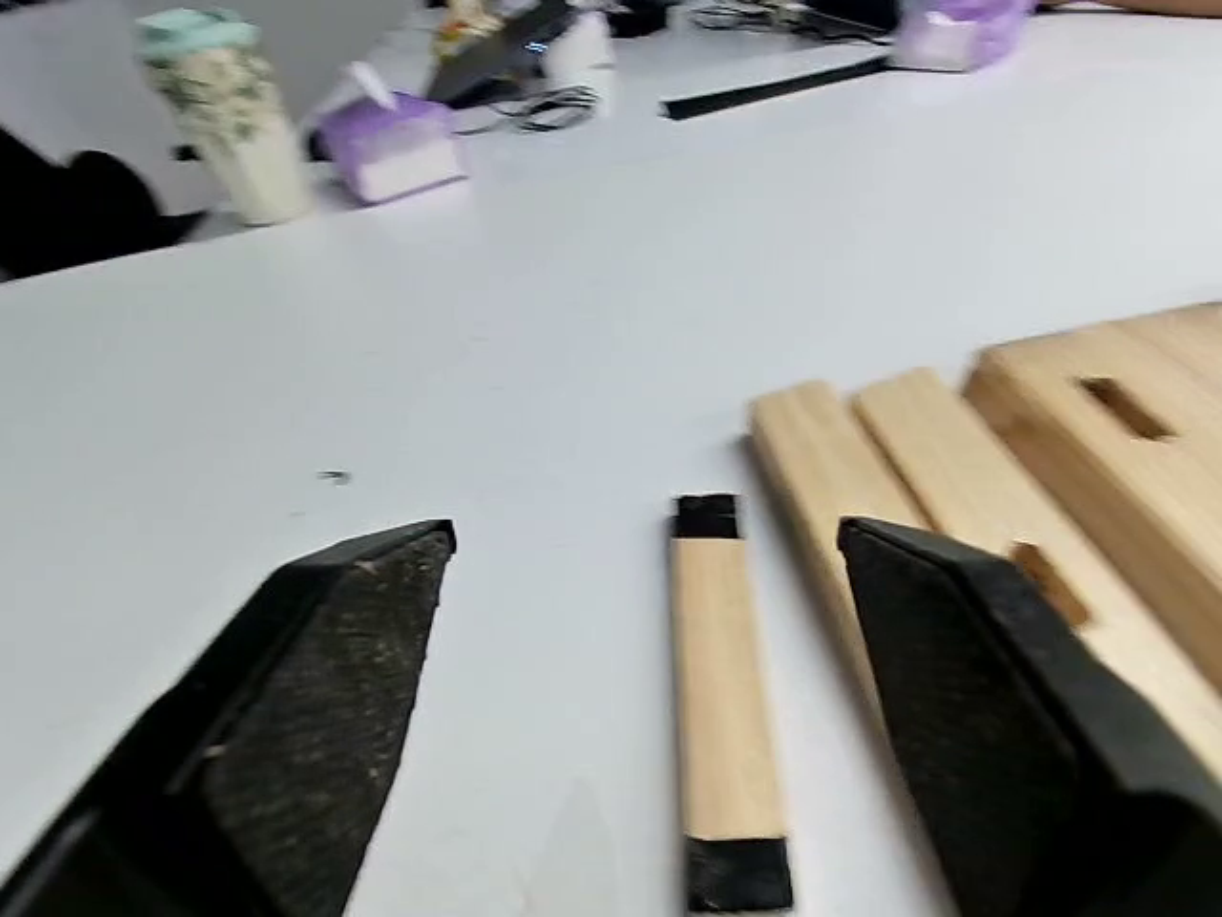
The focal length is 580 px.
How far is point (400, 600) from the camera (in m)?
0.080
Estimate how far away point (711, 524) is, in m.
0.209
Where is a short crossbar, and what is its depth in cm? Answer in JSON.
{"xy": [728, 707], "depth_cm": 16.2}
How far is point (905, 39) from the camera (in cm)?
57.6
